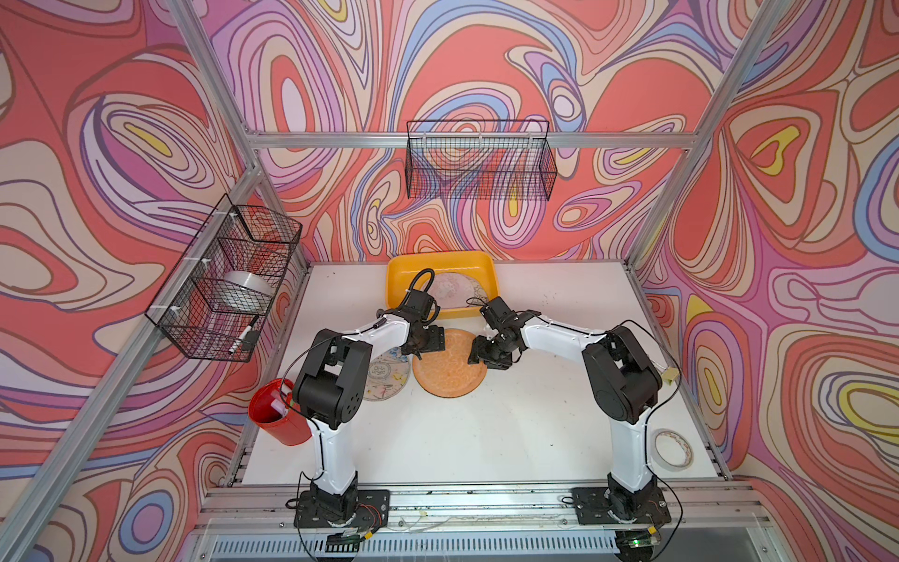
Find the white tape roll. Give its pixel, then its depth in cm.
(672, 451), 82.3 cm
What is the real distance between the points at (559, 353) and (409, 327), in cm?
30.3
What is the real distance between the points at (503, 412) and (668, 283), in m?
0.673
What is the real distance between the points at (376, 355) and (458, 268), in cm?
62.3
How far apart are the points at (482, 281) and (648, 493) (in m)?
0.718
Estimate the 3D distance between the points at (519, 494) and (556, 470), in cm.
11.7
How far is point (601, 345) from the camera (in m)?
0.566
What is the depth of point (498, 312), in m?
0.804
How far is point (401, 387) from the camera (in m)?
0.930
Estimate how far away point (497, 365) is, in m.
0.880
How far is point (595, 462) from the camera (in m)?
0.827
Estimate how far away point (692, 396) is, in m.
0.962
